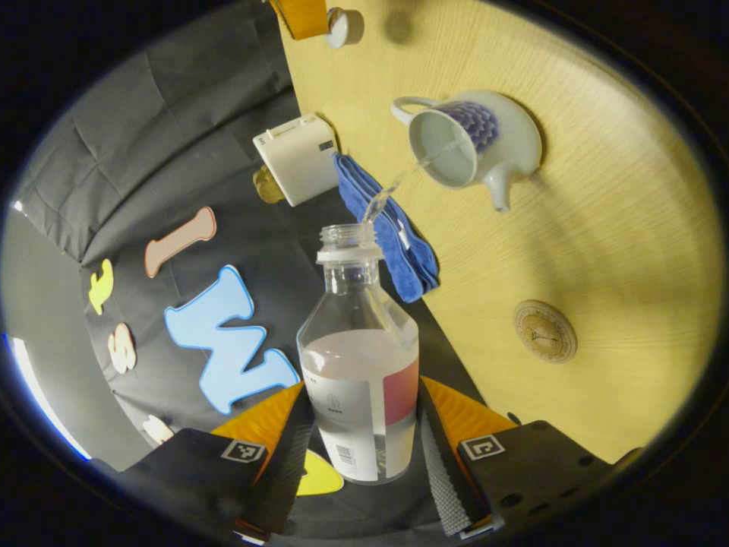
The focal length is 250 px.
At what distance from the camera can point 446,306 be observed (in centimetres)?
52.4

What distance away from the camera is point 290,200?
23.24 inches

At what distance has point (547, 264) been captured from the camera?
0.20 meters

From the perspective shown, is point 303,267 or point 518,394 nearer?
point 518,394

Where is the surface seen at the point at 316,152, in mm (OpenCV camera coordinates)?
(-106, -309, 475)

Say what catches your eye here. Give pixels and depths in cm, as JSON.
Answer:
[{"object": "teapot", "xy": [478, 144], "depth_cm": 10.9}, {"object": "coaster", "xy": [544, 331], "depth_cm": 24.9}, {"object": "bottle", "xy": [361, 372], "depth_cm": 9.1}]

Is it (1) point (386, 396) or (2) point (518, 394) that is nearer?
(1) point (386, 396)

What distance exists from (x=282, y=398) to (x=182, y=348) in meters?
0.69

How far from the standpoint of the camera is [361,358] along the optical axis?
9.3 centimetres

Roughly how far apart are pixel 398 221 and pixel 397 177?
107 millimetres

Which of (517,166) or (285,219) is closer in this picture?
(517,166)

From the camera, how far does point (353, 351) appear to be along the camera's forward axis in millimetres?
95

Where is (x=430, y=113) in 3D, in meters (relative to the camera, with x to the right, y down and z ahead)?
(0.043, -0.115, 0.119)

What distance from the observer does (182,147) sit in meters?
0.51

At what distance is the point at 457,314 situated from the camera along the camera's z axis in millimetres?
499

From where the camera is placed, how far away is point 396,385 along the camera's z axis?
0.10 metres

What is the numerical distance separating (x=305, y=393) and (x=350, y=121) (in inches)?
19.07

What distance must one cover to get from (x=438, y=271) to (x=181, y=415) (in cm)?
92.6
